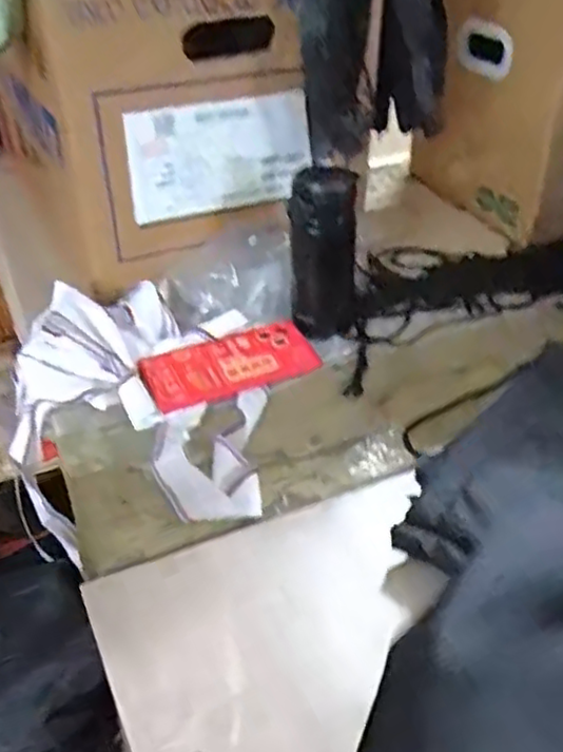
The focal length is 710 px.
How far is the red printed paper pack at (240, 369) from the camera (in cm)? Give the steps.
Opposite edges: (146, 390), (309, 343)
Actual size ≈ 16.3 cm
Apparent size = sqrt((309 - 146)^2 + (390 - 343)^2) = 170 px
Distance from the camera = focal length * actual size / apparent size = 710 * 16.3 / 170 = 68.1 cm
